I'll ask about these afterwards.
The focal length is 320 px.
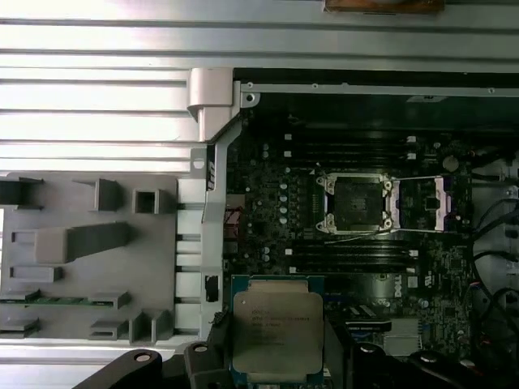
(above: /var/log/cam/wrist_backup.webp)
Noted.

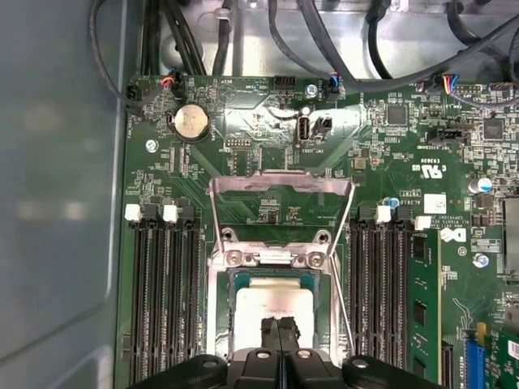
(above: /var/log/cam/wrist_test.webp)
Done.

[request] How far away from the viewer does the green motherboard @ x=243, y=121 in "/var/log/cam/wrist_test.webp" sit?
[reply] 19.2 cm
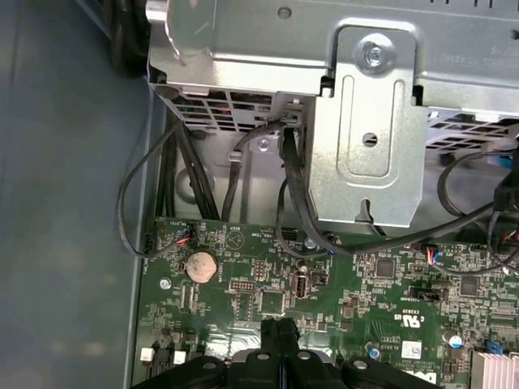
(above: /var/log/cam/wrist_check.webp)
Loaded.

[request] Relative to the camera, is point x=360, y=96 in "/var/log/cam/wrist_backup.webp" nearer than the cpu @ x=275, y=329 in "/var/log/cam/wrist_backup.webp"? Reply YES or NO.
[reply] NO
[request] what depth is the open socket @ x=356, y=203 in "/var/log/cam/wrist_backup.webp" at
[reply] 39.0 cm
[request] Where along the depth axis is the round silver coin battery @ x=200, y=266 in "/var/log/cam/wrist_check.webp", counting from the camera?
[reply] 20.9 cm
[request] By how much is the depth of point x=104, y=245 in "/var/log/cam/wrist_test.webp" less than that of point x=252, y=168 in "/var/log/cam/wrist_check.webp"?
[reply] 5.7 cm
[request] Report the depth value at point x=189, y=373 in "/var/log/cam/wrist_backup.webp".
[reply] 9.7 cm
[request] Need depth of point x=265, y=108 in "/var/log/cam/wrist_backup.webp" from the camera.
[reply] 30.2 cm
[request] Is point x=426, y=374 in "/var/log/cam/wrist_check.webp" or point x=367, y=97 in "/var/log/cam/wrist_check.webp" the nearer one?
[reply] point x=367, y=97 in "/var/log/cam/wrist_check.webp"
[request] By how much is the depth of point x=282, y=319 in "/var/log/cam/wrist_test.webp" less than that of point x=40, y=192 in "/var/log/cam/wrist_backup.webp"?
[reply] 24.8 cm
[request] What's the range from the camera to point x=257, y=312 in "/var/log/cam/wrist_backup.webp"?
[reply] 15.1 cm
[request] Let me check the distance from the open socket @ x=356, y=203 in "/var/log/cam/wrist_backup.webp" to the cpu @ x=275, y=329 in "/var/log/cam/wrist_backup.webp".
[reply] 27.0 cm
